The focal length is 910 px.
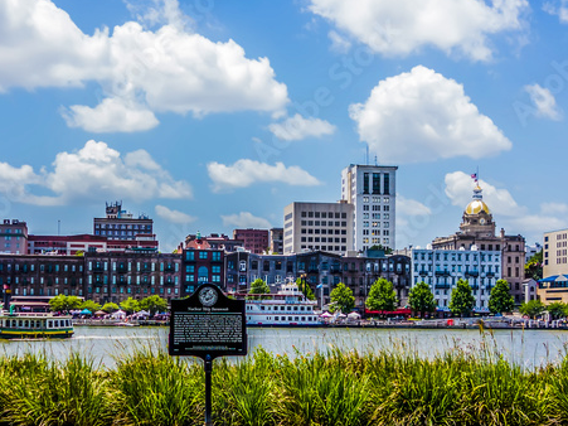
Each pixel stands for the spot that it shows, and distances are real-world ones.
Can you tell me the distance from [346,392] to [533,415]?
10.6ft

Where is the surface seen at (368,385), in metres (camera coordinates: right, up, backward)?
(1.50, -3.08, -16.44)

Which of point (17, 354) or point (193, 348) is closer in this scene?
point (193, 348)

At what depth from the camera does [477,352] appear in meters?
18.4

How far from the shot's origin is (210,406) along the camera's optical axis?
1449 centimetres

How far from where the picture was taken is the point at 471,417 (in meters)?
15.8

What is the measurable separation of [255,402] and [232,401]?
19.6 inches

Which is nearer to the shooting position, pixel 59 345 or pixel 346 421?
pixel 346 421

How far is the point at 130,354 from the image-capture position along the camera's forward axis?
1805cm

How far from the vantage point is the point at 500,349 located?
63.3 ft

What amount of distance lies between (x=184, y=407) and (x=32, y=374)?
2892 millimetres

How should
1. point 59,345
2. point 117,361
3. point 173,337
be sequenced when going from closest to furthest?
1. point 173,337
2. point 117,361
3. point 59,345

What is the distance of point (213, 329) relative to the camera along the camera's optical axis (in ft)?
49.4

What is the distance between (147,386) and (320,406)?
309 centimetres

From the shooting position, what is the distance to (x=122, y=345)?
1851 centimetres

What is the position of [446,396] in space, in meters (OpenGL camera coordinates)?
(2.80, -3.17, -15.94)

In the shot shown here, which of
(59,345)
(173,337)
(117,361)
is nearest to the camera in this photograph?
(173,337)

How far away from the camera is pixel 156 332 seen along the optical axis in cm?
2029

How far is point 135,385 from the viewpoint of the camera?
1626 centimetres

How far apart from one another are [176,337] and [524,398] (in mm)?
6156

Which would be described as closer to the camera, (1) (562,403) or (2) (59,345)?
(1) (562,403)

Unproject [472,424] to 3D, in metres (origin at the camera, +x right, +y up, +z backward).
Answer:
(3.23, -3.62, -15.84)

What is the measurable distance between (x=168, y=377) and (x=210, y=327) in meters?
2.04
